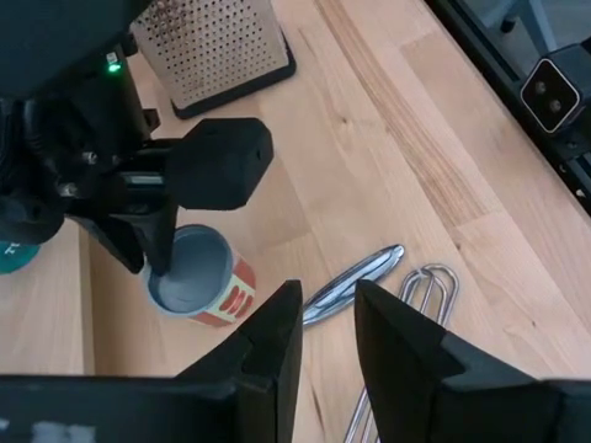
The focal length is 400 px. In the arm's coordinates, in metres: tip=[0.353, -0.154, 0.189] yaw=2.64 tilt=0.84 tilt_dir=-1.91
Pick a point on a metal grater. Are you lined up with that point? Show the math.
Metal grater: at (213, 47)
Spot straight below the gripper: (354, 376)
Offset right in the image: about -0.097 m
Offset up in the image: about 0.257 m
Image right, in the arm's axes = (cos(yaw), sin(yaw)) = (cos(2.64), sin(2.64)) = (-0.877, 0.481)
Image up, in the arm's axes = (-sin(yaw), cos(yaw)) = (-0.481, -0.877)
Move = offset right * image right + offset up * image up = -0.097 * (-0.877, 0.481) + 0.257 * (-0.481, -0.877) = (-0.039, -0.272) m
New position = tip + move = (0.353, -0.154) + (-0.039, -0.272) = (0.314, -0.426) m
Distance to move = sqrt((-0.039)^2 + (-0.272)^2) = 0.275 m
Lined up (within 0.02 m)? 0.275 >= 0.02, so no
